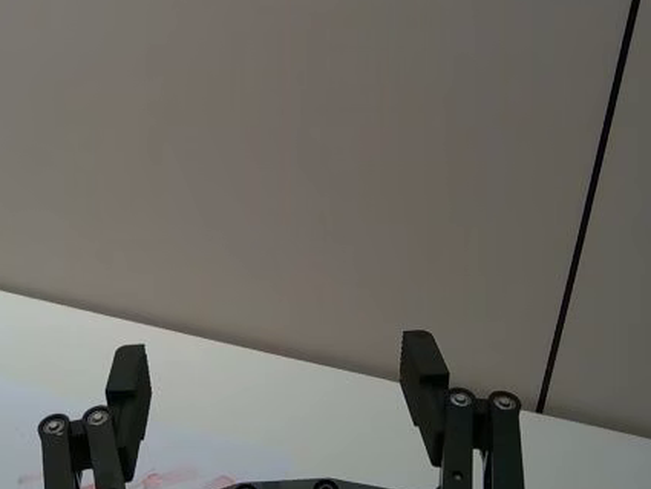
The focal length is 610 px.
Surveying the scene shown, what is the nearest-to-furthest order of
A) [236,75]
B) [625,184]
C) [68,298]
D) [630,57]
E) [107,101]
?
[630,57]
[625,184]
[236,75]
[107,101]
[68,298]

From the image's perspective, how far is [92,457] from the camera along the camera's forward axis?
5.04 inches

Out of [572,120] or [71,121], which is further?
[71,121]

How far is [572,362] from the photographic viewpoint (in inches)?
17.59

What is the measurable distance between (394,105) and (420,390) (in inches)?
10.59

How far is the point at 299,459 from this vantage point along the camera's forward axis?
1.327 ft

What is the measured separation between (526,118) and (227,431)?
281 mm

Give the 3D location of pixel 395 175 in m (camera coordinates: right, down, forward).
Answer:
(0.047, -0.047, 0.416)

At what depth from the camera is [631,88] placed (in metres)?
0.35

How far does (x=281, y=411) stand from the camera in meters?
0.44

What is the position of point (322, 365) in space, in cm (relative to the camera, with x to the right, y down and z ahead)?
(-0.4, 9.9, 50.6)

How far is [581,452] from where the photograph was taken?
0.43 m

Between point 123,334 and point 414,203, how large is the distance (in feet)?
0.86

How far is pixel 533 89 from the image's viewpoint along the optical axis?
0.37 metres

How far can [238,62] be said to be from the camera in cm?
40.7

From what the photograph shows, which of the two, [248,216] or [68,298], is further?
[68,298]

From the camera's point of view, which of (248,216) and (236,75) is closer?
(236,75)

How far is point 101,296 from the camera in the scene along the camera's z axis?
1.761 feet

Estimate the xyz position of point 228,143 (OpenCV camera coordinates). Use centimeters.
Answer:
(-7.1, -7.5, 43.8)

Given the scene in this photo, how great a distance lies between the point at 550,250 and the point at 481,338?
3.35 inches

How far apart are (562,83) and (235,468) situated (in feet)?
1.01

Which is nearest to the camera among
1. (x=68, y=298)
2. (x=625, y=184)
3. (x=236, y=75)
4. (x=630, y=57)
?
(x=630, y=57)

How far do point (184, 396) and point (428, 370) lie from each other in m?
0.32
